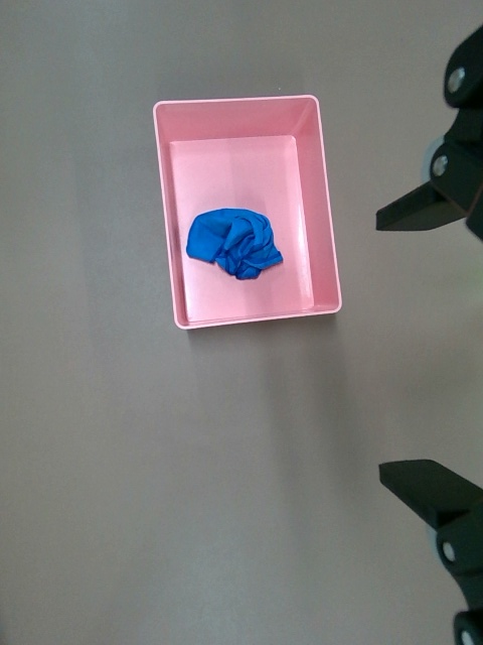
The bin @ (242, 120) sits 0.597 m from the camera.
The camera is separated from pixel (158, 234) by 0.627 m.
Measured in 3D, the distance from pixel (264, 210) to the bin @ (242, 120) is 0.141 m.
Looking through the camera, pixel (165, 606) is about 0.620 m away.
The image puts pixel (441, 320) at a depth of 0.686 m.
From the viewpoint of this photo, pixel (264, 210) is 0.648 m away.
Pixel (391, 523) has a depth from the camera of 0.669 m.
